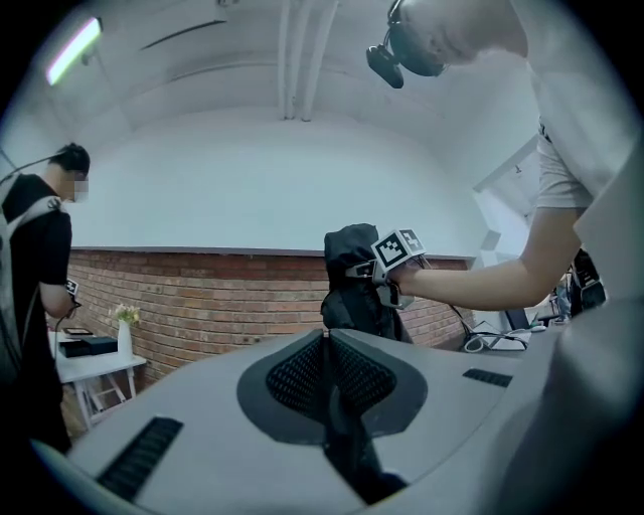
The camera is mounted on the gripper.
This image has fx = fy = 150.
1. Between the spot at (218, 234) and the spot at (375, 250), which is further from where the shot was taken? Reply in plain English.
Between the spot at (375, 250) and the spot at (218, 234), the greater distance from the camera belongs to the spot at (218, 234).
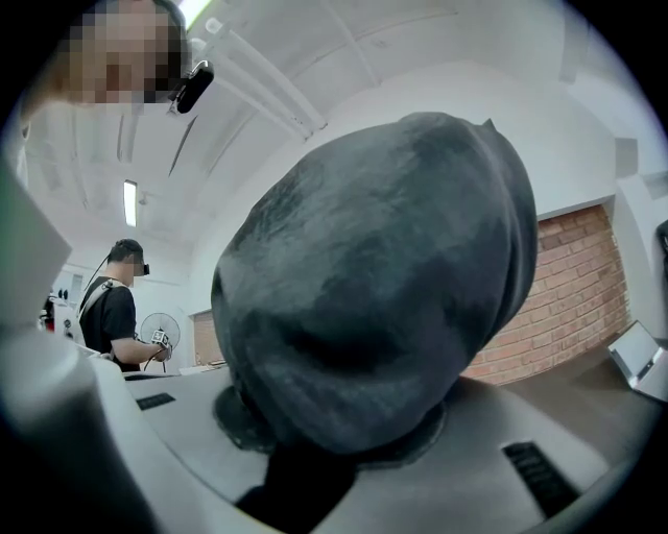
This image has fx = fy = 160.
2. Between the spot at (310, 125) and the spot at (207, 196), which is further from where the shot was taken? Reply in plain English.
Between the spot at (207, 196) and the spot at (310, 125), the greater distance from the camera belongs to the spot at (207, 196).
